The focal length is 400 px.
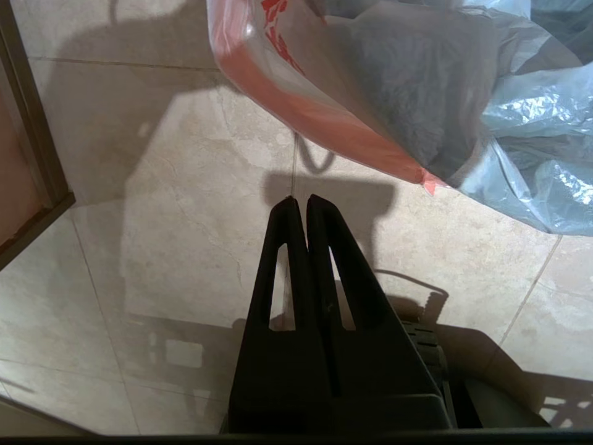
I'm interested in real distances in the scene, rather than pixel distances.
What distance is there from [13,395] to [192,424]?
1.446ft

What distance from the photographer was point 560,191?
150 mm

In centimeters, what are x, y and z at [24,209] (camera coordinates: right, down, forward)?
(-33.5, -1.7, 46.1)

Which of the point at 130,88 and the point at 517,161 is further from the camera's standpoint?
the point at 130,88

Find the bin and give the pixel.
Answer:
(414, 86)

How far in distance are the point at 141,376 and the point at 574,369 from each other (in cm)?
70.9

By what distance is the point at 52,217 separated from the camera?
49.3cm

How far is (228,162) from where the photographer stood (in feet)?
1.537

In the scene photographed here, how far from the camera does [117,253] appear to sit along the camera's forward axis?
1.883ft

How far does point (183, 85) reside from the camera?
0.424 m

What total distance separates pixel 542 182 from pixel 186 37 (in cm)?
36.3

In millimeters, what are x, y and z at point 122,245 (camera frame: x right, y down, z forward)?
(-257, 33, 564)

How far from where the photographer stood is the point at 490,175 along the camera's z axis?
14.6 centimetres

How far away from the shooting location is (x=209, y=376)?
2.317 ft

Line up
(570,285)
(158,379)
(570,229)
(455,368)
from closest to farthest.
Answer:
(570,229) < (570,285) < (455,368) < (158,379)

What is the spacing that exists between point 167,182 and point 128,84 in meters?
0.123

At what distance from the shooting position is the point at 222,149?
0.461 m
